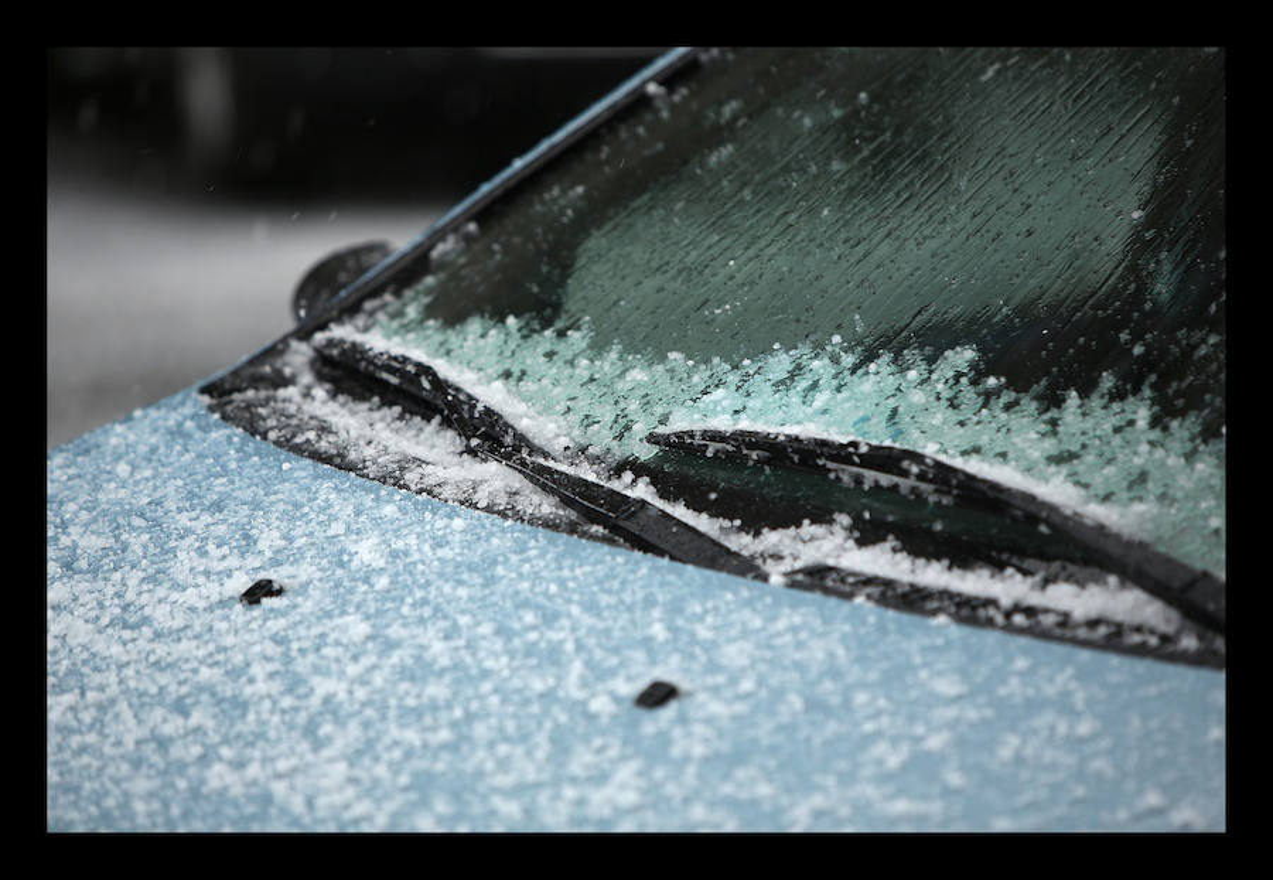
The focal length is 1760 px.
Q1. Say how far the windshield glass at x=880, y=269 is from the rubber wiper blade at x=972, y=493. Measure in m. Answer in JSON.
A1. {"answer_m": 0.26}

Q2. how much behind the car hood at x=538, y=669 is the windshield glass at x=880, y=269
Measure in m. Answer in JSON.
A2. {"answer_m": 0.25}

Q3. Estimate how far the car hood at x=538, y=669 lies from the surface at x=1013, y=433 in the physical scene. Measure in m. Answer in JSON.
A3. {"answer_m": 0.37}

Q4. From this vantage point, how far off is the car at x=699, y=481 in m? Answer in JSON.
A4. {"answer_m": 1.29}

